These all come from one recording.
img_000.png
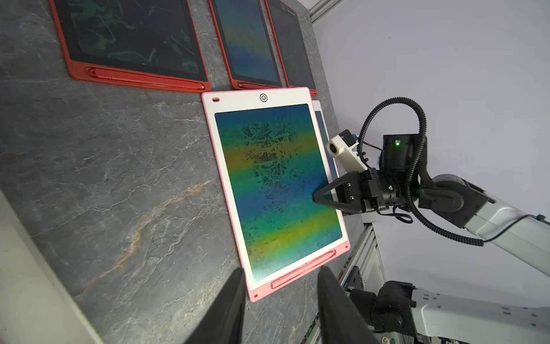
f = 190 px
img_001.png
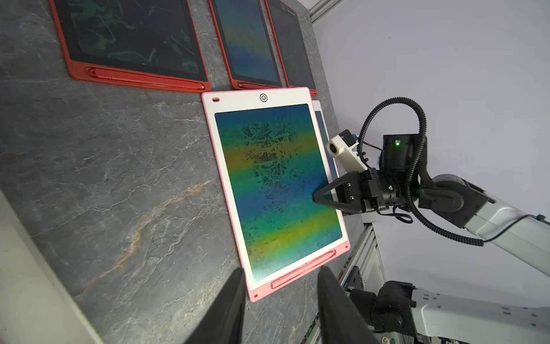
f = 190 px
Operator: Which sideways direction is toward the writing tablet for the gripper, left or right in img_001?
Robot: Left.
